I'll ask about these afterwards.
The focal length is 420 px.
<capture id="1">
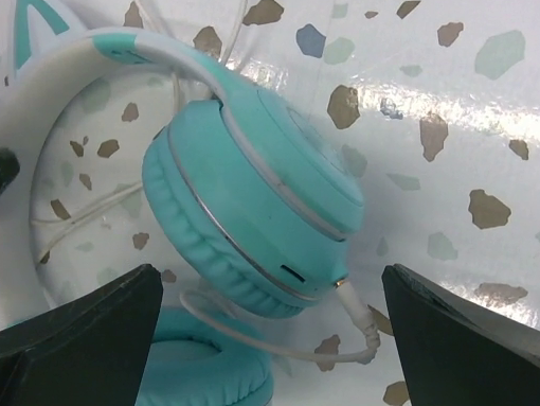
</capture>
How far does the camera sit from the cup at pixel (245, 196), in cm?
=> about 13.0 centimetres
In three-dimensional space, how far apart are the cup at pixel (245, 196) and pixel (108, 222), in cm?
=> about 12.7 centimetres
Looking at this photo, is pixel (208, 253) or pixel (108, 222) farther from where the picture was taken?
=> pixel (108, 222)
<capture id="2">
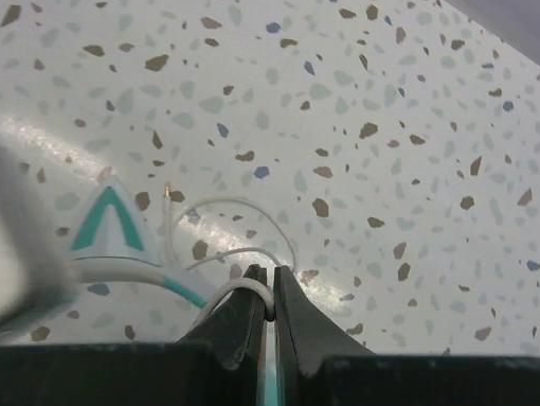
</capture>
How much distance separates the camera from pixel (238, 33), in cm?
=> about 44.1 centimetres
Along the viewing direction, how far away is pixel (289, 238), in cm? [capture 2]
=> about 41.9 centimetres
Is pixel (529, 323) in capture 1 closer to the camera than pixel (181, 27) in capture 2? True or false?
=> true
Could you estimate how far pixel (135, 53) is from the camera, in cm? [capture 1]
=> about 17.8 centimetres
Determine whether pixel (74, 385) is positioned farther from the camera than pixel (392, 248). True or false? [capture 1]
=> false
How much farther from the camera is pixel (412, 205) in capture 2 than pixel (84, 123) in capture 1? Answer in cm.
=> 23.0 centimetres
